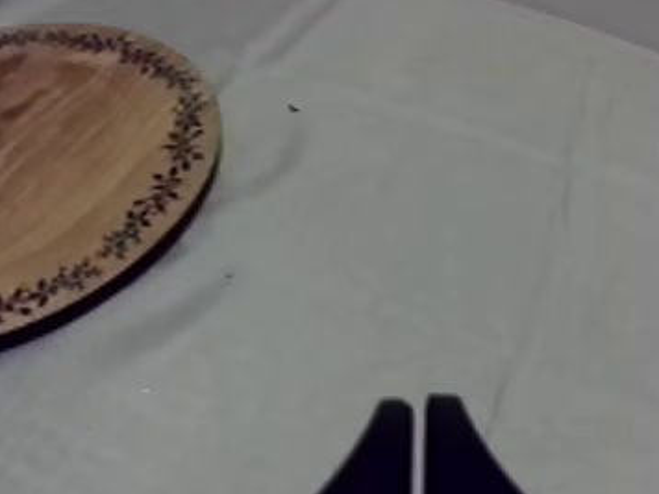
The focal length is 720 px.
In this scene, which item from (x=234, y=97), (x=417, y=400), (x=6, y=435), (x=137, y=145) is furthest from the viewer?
(x=234, y=97)

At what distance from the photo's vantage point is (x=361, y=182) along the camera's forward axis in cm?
39.5

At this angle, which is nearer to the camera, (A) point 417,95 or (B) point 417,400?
(B) point 417,400

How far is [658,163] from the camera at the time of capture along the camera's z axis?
0.442 m

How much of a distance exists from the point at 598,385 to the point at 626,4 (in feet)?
1.230

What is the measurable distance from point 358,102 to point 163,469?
10.50 inches

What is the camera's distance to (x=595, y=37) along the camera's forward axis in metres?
0.557

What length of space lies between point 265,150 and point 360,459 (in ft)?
1.062

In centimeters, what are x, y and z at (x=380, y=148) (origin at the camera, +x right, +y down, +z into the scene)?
(2.9, -5.7, 41.8)

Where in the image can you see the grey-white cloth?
[639, 276]

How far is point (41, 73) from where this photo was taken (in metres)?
0.433

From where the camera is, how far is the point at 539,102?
1.554 feet

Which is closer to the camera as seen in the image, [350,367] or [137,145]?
[350,367]

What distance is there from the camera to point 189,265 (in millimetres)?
338

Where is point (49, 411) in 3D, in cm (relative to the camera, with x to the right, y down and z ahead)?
(-11.7, 6.6, 27.4)

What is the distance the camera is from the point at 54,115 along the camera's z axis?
1.320 ft

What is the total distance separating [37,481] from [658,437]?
268 mm

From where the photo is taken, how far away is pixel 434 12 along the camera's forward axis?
0.552 m
